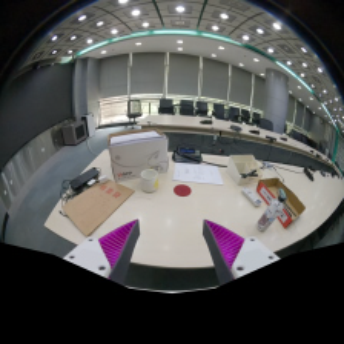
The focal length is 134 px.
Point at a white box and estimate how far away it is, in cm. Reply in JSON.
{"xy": [138, 152], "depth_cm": 67.0}
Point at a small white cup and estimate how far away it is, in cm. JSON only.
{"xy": [149, 180], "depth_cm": 61.9}
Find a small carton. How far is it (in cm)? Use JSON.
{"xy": [246, 165], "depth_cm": 79.2}
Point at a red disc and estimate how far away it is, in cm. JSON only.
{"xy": [183, 192], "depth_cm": 67.4}
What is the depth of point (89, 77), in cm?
291.0
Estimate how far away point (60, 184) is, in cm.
168.2
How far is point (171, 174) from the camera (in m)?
0.81
